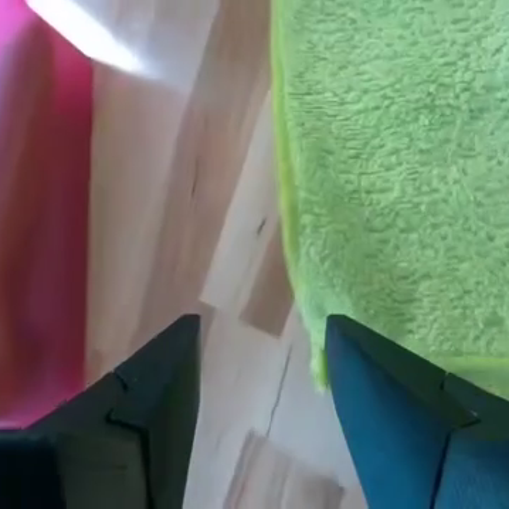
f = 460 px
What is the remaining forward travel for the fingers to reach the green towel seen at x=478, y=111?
About 5.9 cm
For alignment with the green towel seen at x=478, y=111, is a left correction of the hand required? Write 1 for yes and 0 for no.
0
